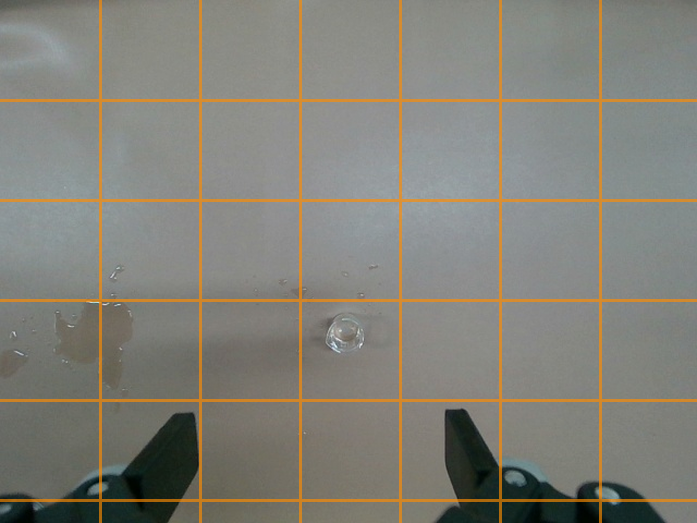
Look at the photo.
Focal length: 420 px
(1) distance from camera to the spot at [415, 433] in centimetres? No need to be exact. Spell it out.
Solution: Sixty-six centimetres
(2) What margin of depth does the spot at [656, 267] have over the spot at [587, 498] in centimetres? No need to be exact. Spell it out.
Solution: Fifty-four centimetres
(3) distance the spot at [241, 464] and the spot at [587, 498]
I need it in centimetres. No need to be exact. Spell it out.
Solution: Sixty-six centimetres
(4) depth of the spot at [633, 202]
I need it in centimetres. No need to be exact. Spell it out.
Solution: Sixty-three centimetres
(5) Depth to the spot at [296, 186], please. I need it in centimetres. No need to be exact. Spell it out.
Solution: Sixty-three centimetres
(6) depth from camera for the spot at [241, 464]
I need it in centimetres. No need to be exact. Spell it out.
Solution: Sixty-six centimetres
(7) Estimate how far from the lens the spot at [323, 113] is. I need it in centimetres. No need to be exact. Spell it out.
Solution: Sixty-two centimetres
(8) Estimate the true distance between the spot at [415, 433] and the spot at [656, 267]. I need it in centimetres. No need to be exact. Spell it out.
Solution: Forty-five centimetres
